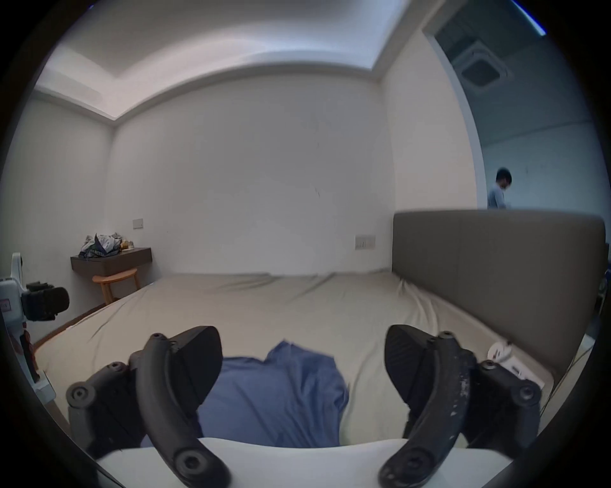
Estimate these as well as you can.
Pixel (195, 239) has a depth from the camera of 1.4m.
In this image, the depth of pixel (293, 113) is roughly 1.3m.
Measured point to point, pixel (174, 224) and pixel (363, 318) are 1.7m apart.
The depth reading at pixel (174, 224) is 1.3m.
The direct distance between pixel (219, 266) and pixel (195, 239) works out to 0.3m.
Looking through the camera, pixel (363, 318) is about 0.8m away.
